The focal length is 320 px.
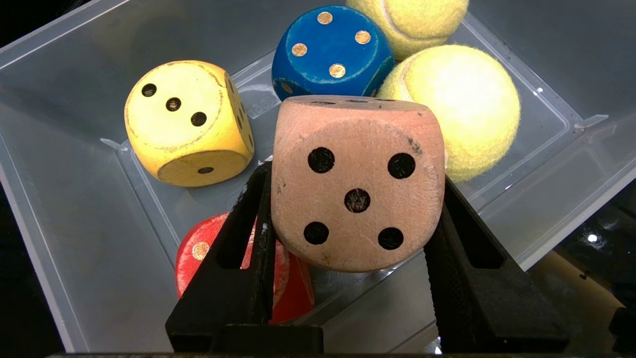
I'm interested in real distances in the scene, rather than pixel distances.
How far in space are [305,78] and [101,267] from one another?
0.133 meters

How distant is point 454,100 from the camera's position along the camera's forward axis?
11.2cm

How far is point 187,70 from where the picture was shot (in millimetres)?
165

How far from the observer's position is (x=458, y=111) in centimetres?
11.2

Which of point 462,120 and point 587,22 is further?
point 587,22

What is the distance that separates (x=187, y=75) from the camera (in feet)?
0.540

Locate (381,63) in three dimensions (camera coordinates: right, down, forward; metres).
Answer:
(0.027, -0.046, 0.123)

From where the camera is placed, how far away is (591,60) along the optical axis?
0.630 ft

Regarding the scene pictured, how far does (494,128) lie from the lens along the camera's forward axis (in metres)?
0.115

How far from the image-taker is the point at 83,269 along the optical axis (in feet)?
0.489

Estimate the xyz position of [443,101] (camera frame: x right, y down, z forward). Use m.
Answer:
(0.046, -0.029, 0.112)

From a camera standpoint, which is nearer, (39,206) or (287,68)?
(287,68)

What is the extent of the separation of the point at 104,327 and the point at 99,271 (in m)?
0.028

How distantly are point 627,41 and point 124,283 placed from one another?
29.8cm

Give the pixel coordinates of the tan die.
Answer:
(357, 182)

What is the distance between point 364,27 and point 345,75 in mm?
23

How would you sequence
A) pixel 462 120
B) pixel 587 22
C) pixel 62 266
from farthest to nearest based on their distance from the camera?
pixel 587 22 > pixel 62 266 > pixel 462 120

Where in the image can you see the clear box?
(74, 248)

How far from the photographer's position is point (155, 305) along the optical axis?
17.3 centimetres
